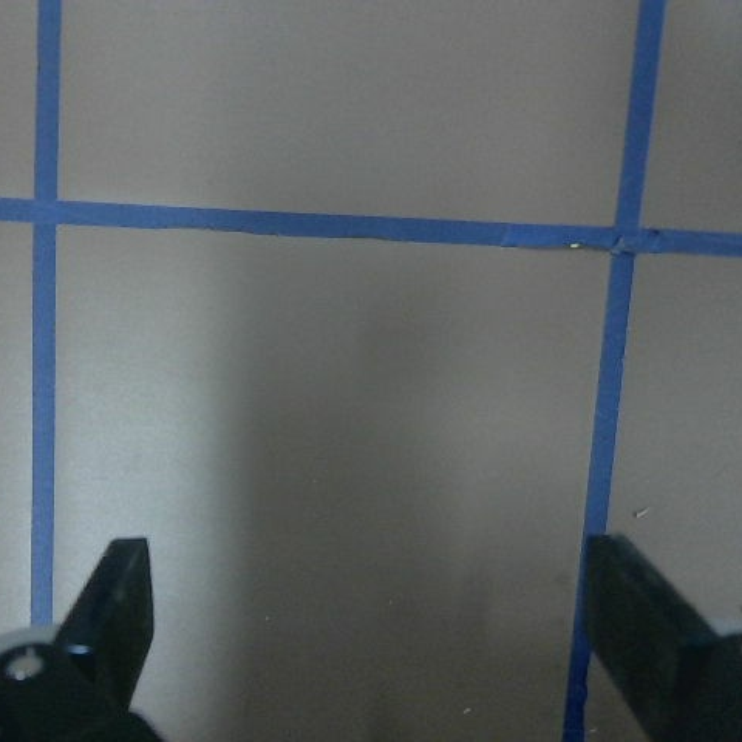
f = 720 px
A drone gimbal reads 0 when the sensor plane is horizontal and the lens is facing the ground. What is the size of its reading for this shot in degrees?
7 degrees
